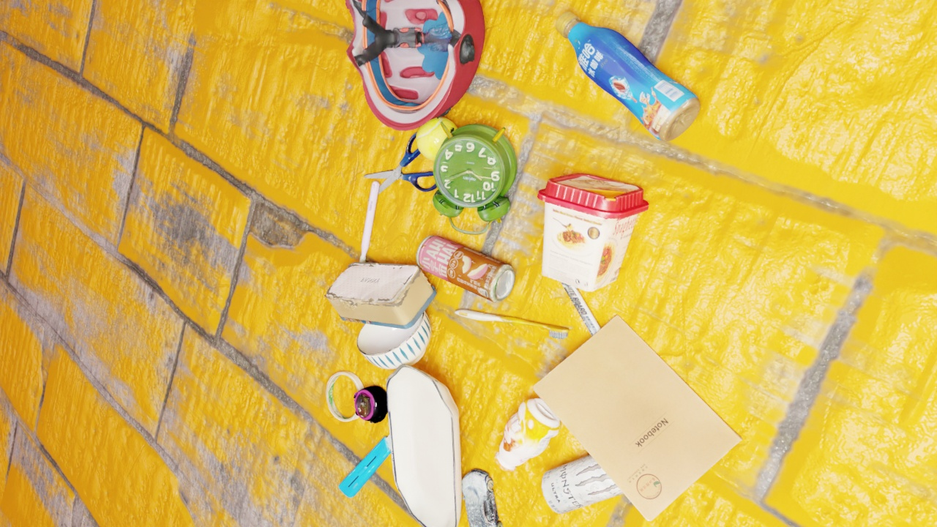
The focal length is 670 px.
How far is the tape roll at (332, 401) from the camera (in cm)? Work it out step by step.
Opposite edges: (345, 370), (345, 422)
Real size ≈ 8.9 cm
Size in the image = 422 - 370 = 52 px
Depth = focal length × real size / size in the image = 670 × 8.9 / 52 = 114.7 cm
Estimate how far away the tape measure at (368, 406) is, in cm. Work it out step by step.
Opposite edges: (374, 385), (374, 423)
Real size ≈ 6.2 cm
Size in the image = 423 - 385 = 38 px
Depth = focal length × real size / size in the image = 670 × 6.2 / 38 = 109.3 cm
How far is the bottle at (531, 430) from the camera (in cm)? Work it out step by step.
Opposite edges: (547, 405), (500, 466)
Real size ≈ 10.6 cm
Size in the image = √((547 - 500)² + (466 - 405)²) = 77 px
Depth = focal length × real size / size in the image = 670 × 10.6 / 77 = 92.2 cm
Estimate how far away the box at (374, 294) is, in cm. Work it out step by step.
Opposite edges: (328, 289), (433, 298)
Real size ≈ 16.3 cm
Size in the image = √((433 - 328)² + (298 - 289)²) = 105 px
Depth = focal length × real size / size in the image = 670 × 16.3 / 105 = 104.0 cm
